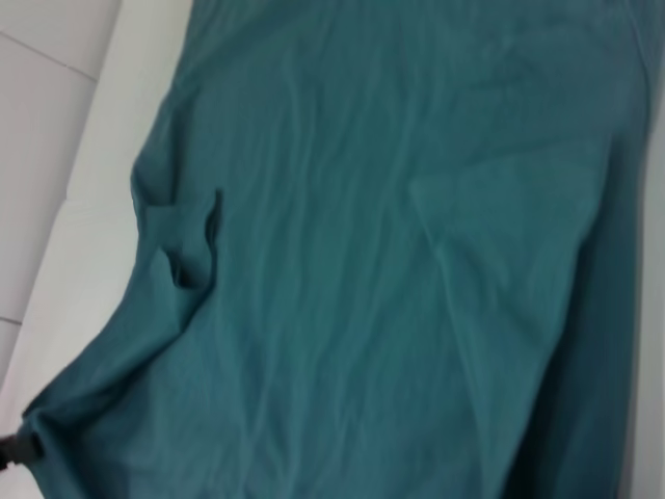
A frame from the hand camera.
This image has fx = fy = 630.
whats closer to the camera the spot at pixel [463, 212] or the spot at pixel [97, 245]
the spot at pixel [463, 212]
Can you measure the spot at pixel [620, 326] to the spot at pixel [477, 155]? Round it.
10 centimetres
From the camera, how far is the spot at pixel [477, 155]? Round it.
29 centimetres
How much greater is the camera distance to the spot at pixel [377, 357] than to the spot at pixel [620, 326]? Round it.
8 centimetres
